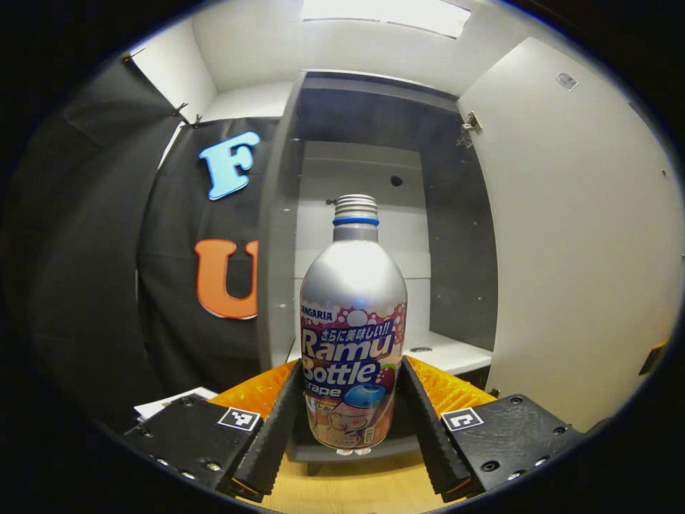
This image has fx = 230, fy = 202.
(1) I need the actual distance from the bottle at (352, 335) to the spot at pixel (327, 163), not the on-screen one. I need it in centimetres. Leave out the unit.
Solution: 58.5
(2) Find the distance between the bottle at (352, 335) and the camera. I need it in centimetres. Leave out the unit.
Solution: 9.8
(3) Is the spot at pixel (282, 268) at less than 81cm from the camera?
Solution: Yes.
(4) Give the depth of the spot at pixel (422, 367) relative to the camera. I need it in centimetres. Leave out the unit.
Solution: 11.7
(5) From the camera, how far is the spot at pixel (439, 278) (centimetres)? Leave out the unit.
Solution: 51.3
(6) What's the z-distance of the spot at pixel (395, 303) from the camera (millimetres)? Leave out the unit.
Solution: 106
